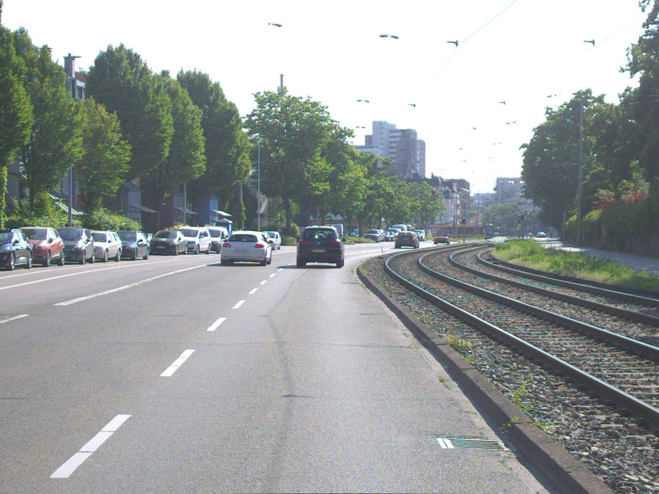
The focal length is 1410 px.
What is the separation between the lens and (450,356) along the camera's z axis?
17.0m

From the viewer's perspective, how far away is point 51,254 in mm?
54791

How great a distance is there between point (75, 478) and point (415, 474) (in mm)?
2184

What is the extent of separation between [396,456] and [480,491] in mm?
1421

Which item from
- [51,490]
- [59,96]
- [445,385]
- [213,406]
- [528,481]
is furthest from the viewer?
[59,96]

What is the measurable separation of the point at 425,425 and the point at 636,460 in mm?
2006

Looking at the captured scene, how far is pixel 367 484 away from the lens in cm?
850

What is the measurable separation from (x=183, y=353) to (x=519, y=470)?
8.46m

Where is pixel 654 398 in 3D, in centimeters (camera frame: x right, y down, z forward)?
(319, 148, 1386)

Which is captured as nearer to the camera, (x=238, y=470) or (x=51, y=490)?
(x=51, y=490)

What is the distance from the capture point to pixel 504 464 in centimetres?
951

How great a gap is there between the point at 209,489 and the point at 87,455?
60.6 inches

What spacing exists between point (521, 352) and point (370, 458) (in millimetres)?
9082

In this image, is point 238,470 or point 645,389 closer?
point 238,470

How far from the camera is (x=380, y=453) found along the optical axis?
9.86m

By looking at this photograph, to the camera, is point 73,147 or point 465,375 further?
point 73,147

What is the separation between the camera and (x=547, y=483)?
892 centimetres

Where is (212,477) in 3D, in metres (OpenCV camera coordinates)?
(-0.72, 1.42, 8.72)

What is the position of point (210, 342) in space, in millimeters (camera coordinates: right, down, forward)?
(-1565, 1257, 18620)

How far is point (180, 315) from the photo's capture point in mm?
24106

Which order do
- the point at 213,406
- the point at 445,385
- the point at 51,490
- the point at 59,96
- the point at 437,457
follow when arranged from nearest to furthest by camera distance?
the point at 51,490 < the point at 437,457 < the point at 213,406 < the point at 445,385 < the point at 59,96

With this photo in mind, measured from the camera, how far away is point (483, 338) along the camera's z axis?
2088 cm

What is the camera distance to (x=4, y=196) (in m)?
62.1
